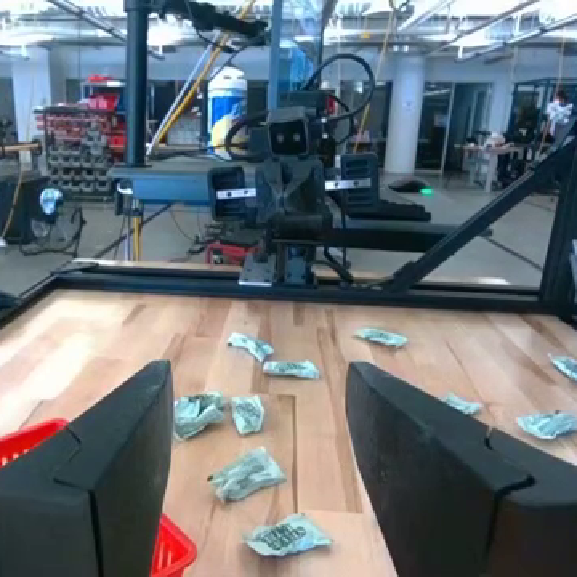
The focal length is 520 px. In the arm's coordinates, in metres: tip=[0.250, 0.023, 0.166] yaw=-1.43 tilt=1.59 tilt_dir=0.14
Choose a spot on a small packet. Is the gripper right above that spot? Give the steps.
Small packet: at (300, 534)
Going straight down, the gripper lands: below the picture
Error right in the picture ≈ 0.046 m
Error up in the picture ≈ 0.156 m
Picture right, in the arm's axes = (cos(yaw), sin(yaw)) = (cos(-1.43), sin(-1.43)) = (0.140, -0.990)
Picture up, in the arm's axes = (-sin(yaw), cos(yaw)) = (0.990, 0.140)
Move = error right × picture right + error up × picture up = 0.046 × (0.140, -0.990) + 0.156 × (0.990, 0.140) = (0.161, -0.024) m
Goal = tip + move = (0.250, 0.023) + (0.161, -0.024) = (0.411, -0.001) m
Distance to move = √(0.161² + (-0.024)²) = 0.163 m
Lined up (within 0.02 m)? 0.163 ≥ 0.02, so no
